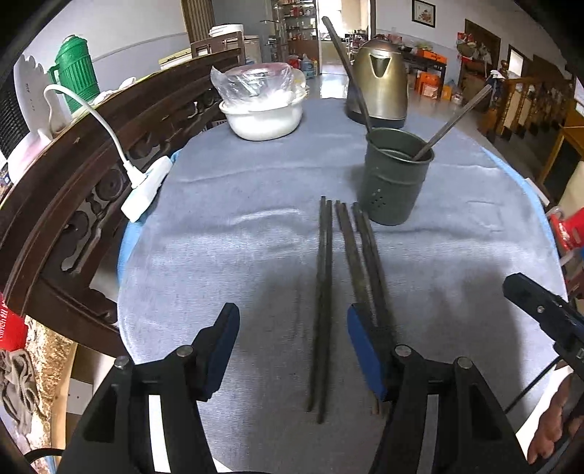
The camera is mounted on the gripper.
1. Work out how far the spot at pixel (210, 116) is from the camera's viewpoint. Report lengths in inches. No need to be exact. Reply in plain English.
In camera coordinates, the spot at pixel (210, 116) has a depth of 22 inches.
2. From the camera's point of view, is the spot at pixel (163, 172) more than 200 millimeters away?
Yes.
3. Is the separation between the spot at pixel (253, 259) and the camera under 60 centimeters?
Yes.
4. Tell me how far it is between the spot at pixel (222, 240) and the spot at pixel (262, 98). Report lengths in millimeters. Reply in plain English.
The 3D distance between the spot at pixel (222, 240) and the spot at pixel (262, 98) comes to 269 millimeters.
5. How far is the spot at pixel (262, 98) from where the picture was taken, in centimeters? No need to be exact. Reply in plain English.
The spot at pixel (262, 98) has a depth from the camera of 33 centimeters.
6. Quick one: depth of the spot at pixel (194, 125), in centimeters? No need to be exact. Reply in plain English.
The estimated depth of the spot at pixel (194, 125) from the camera is 50 centimeters.
